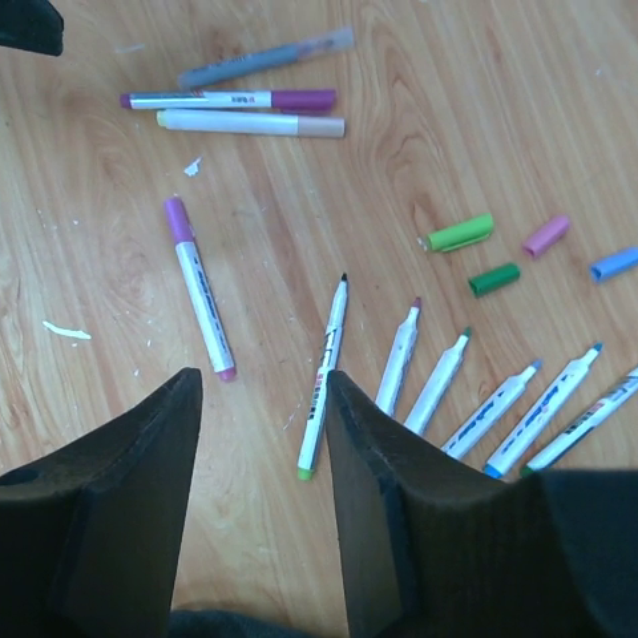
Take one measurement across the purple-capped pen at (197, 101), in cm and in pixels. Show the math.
Real size ≈ 14.2 cm
Opposite edges: (120, 101), (335, 101)
Size in the image = 335 − 120 = 215 px
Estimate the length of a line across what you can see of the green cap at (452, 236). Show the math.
Real size ≈ 4.4 cm
Opposite edges: (428, 245), (493, 223)
Size in the image = √((493 − 428)² + (245 − 223)²) = 69 px
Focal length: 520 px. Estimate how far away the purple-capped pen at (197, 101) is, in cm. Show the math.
Distance = focal length × real size / size in the image = 520 × 14.2 / 215 = 34.3 cm
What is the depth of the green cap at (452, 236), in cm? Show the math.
Distance = focal length × real size / size in the image = 520 × 4.4 / 69 = 33.2 cm
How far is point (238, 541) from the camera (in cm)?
33.7
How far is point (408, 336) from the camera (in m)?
0.327
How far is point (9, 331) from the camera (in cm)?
34.6
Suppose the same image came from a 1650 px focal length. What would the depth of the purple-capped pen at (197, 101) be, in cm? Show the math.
Distance = focal length × real size / size in the image = 1650 × 14.2 / 215 = 109.0 cm
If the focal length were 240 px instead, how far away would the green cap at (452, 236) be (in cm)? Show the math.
Distance = focal length × real size / size in the image = 240 × 4.4 / 69 = 15.3 cm
